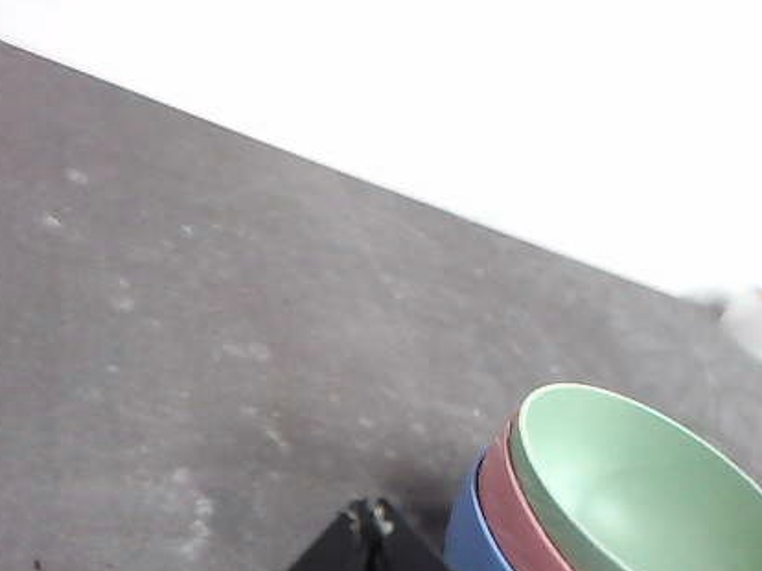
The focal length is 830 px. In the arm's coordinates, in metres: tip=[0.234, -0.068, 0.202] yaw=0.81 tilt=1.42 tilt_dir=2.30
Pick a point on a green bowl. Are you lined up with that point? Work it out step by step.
Green bowl: pixel (663, 512)
Going straight down, the gripper lands: below the image
Gap right in the image ≈ 0.230 m
Gap up in the image ≈ 0.238 m
Image right, in the arm's axes = (cos(yaw), sin(yaw)) = (cos(0.81), sin(0.81)) = (0.689, 0.724)
Image up, in the arm's axes = (-sin(yaw), cos(yaw)) = (-0.724, 0.689)
Move = gap right × image right + gap up × image up = 0.230 × (0.689, 0.724) + 0.238 × (-0.724, 0.689) = (-0.014, 0.331) m
Target = tip + move = (0.234, -0.068) + (-0.014, 0.331) = (0.220, 0.263) m
Length of the move = √((-0.014)² + 0.331²) = 0.331 m
Lined up (within 0.02 m)? 0.331 ≥ 0.02, so no
